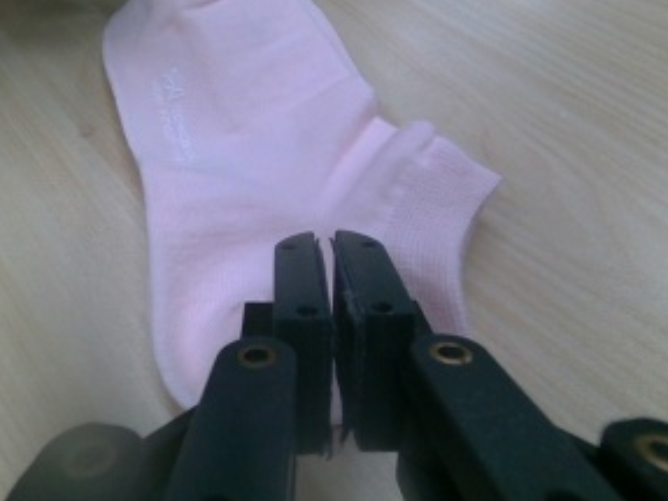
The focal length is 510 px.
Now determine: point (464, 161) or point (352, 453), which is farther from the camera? point (464, 161)
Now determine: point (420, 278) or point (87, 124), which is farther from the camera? point (87, 124)
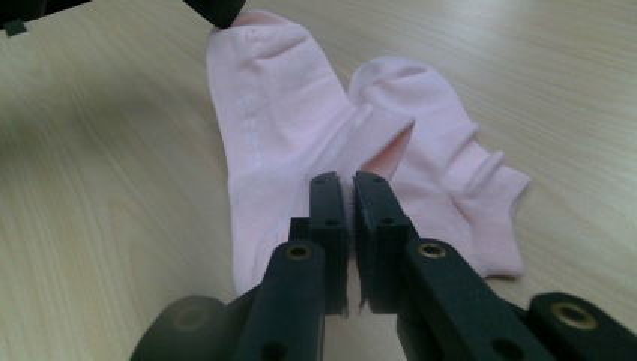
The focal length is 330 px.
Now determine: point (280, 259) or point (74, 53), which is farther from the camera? point (74, 53)
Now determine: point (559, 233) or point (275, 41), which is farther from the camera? point (275, 41)
